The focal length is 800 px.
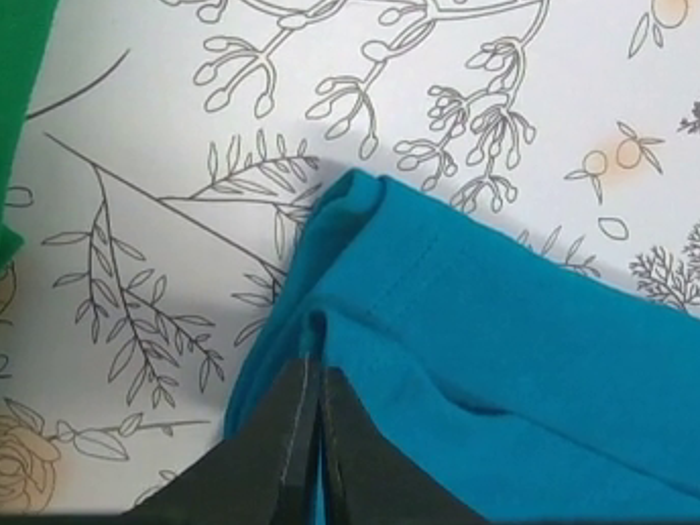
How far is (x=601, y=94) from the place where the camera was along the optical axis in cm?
18.3

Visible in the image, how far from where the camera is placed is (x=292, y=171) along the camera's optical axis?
0.541 ft

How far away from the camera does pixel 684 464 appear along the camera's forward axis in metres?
0.201

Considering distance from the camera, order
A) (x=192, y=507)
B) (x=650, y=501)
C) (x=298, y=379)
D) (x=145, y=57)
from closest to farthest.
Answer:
(x=192, y=507) < (x=298, y=379) < (x=145, y=57) < (x=650, y=501)

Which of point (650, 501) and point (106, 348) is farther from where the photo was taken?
point (650, 501)

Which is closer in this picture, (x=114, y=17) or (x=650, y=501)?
(x=114, y=17)

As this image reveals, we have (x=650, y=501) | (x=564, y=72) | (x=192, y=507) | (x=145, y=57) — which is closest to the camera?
(x=192, y=507)

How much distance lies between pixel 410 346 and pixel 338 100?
0.054m

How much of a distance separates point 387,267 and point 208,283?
3.7 centimetres

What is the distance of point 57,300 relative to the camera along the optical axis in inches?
6.15

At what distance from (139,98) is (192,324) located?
1.85 inches

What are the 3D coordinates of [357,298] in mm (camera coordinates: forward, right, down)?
(167, 1, 7)

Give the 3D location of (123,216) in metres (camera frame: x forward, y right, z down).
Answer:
(0.157, -0.045, -0.009)

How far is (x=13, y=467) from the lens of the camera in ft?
0.528

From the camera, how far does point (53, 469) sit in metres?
0.164

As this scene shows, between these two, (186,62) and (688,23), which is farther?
(688,23)

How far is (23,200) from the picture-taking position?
0.493 ft

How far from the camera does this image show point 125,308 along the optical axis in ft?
0.528

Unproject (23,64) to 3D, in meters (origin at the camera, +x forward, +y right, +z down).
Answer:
(0.131, -0.054, -0.033)

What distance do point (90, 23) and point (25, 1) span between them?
19 mm

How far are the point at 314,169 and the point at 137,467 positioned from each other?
7.4 centimetres

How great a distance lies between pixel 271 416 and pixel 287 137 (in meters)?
0.070

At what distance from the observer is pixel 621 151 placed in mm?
187
